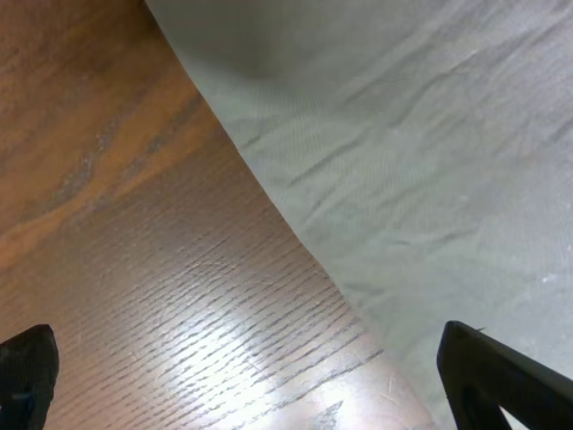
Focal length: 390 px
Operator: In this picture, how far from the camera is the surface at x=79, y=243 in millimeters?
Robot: 203
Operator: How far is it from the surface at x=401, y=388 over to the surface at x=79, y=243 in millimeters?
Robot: 207
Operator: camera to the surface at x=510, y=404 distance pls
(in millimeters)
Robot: 75
